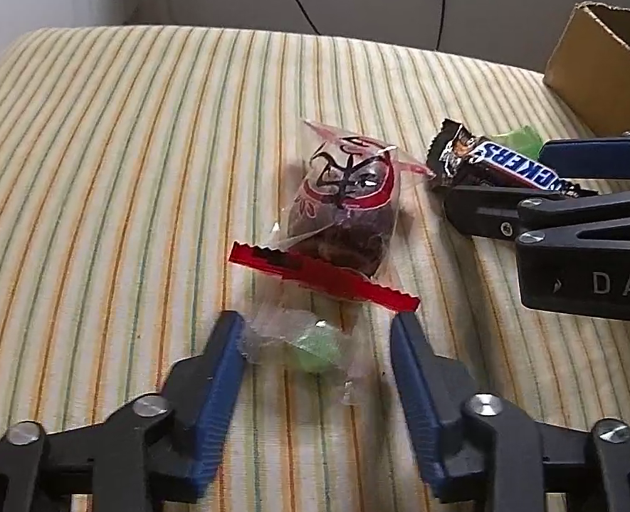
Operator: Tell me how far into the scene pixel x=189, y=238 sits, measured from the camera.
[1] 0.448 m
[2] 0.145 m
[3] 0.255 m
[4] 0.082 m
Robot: [2]
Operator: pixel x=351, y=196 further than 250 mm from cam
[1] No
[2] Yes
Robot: [1]
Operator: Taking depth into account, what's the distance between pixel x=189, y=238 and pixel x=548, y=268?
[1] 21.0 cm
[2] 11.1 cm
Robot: [2]
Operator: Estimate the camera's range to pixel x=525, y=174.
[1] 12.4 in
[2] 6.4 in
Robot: [2]
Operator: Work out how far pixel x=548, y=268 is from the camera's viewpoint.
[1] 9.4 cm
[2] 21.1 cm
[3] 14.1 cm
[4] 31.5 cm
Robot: [1]
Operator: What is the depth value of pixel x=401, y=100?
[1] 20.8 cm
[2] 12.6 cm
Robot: [1]
